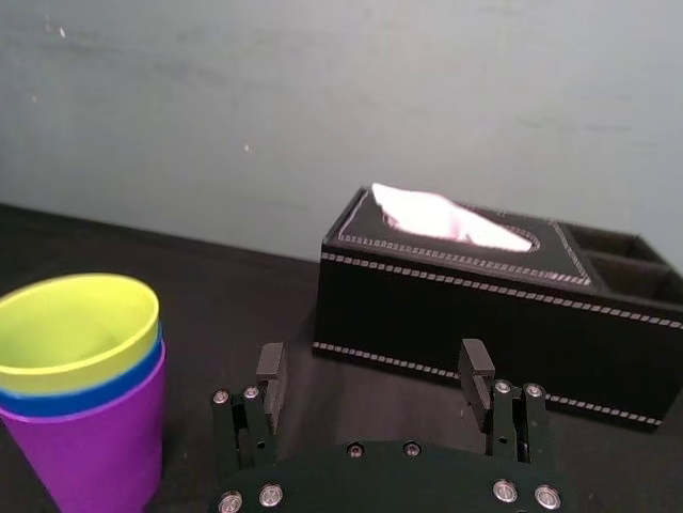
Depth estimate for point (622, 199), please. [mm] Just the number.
597
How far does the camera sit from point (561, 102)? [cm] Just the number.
55.8
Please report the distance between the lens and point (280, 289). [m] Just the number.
0.391
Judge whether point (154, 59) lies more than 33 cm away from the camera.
yes
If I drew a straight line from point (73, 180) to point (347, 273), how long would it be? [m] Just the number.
0.742
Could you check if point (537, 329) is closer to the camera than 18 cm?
no
